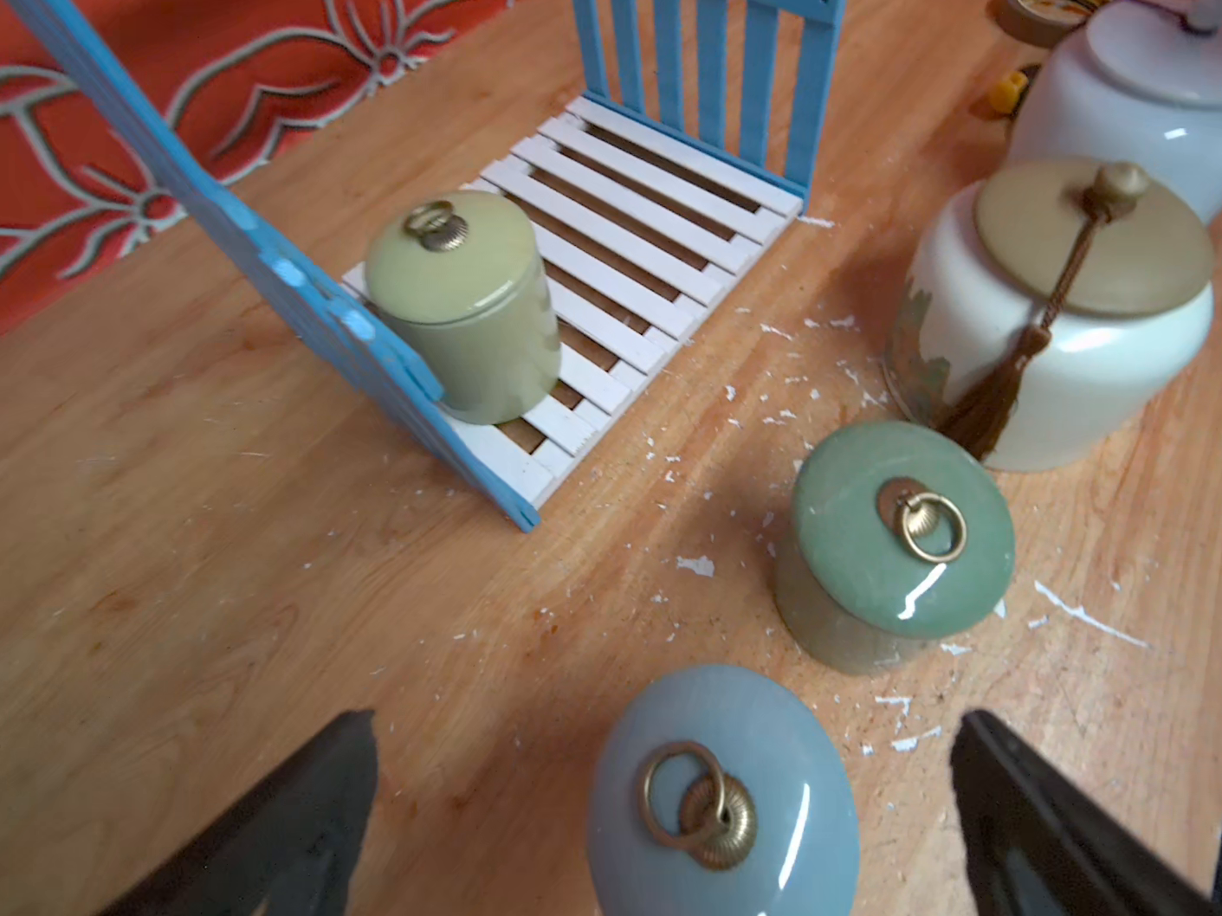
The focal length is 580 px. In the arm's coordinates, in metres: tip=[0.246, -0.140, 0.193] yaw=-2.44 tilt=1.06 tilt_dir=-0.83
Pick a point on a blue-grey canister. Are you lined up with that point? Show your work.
Blue-grey canister: pixel (724, 826)
Going straight down, the gripper lands at: (673, 775)
Error right in the picture ≈ 0.013 m
Error up in the picture ≈ -0.011 m
Picture right, in the arm's axes = (cos(yaw), sin(yaw)) = (cos(-2.44), sin(-2.44)) = (-0.764, -0.645)
Picture up, in the arm's axes = (-sin(yaw), cos(yaw)) = (0.645, -0.764)
Move = error right × picture right + error up × picture up = 0.013 × (-0.764, -0.645) + (-0.011) × (0.645, -0.764) = (-0.017, 0.000) m
Target = tip + move = (0.246, -0.140) + (-0.017, 0.000) = (0.229, -0.140) m
Length of the move = √((-0.017)² + 0.000²) = 0.017 m
Lined up (within 0.02 m)? 0.017 < 0.02, so yes
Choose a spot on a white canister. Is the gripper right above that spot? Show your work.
White canister: pixel (1162, 90)
Going straight down, the gripper lands at: (673, 775)
Error right in the picture ≈ 0.258 m
Error up in the picture ≈ 0.285 m
Picture right, in the arm's axes = (cos(yaw), sin(yaw)) = (cos(-2.44), sin(-2.44)) = (-0.764, -0.645)
Picture up, in the arm's axes = (-sin(yaw), cos(yaw)) = (0.645, -0.764)
Move = error right × picture right + error up × picture up = 0.258 × (-0.764, -0.645) + 0.285 × (0.645, -0.764) = (-0.013, -0.384) m
Target = tip + move = (0.246, -0.140) + (-0.013, -0.384) = (0.233, -0.524) m
Length of the move = √((-0.013)² + (-0.384)²) = 0.384 m
Lined up (within 0.02 m)? 0.384 ≥ 0.02, so no
